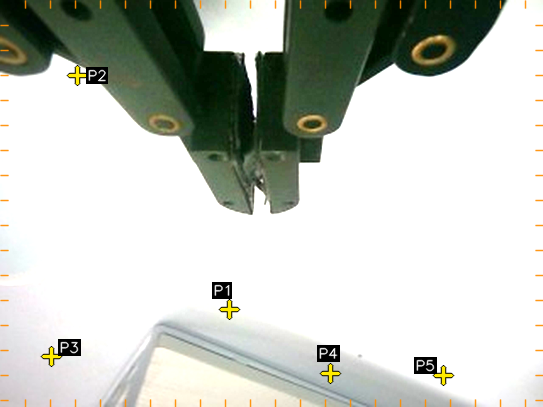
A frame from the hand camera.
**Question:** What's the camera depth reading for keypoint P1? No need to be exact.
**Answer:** 23 cm

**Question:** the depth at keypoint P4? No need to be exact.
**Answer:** 26 cm

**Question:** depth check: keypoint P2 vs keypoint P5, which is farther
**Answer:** keypoint P5

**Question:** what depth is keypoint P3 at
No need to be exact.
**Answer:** 25 cm

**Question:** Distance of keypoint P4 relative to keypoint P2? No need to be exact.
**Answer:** 24 cm

